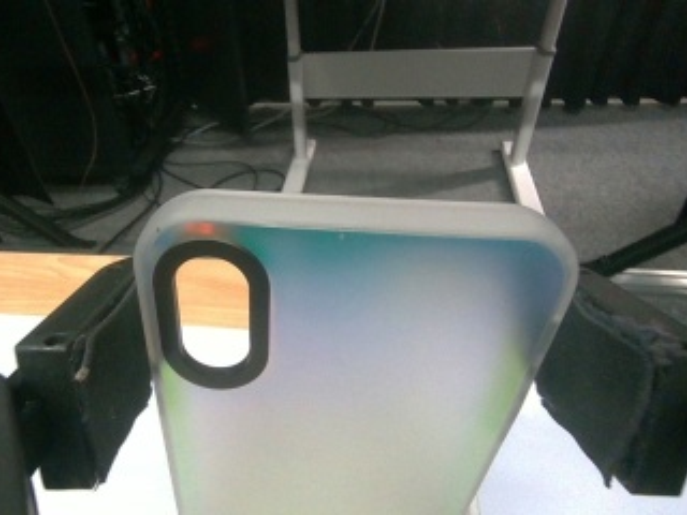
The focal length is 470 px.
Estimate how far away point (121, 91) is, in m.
1.61
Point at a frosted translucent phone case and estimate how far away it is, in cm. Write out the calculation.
Pixel: (374, 322)
Edge pixels: (149, 351), (544, 351)
Apparent span = 544 - 149 = 395 px
Physical span ≈ 6.4 cm
Depth = focal length * physical span / apparent span = 470 * 6.4 / 395 = 7.6 cm
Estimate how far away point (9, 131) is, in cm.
133.6
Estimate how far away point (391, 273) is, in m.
0.07
